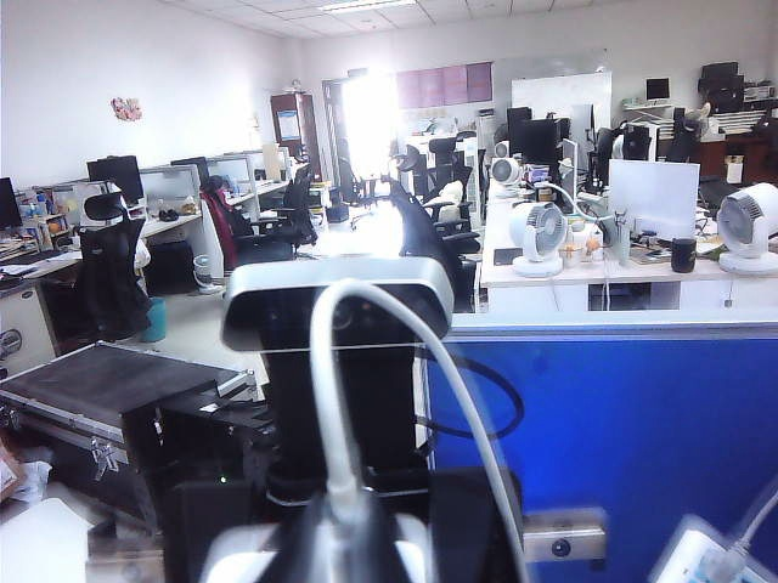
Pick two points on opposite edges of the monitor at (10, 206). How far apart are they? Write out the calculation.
Physical size ≈ 26.4 cm
Opposite edges: (10, 182), (10, 226)
Size in the image = 226 − 182 = 44 px
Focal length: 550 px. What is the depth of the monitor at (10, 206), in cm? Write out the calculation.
Distance from the camera = focal length × physical size ÷ size in the image = 550 × 26.4 ÷ 44 = 330.0 cm
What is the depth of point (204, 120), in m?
5.093
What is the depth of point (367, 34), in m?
5.387
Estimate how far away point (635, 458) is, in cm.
63.8
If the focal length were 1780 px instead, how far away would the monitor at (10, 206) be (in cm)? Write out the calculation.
Distance from the camera = focal length × physical size ÷ size in the image = 1780 × 26.4 ÷ 44 = 1068.0 cm
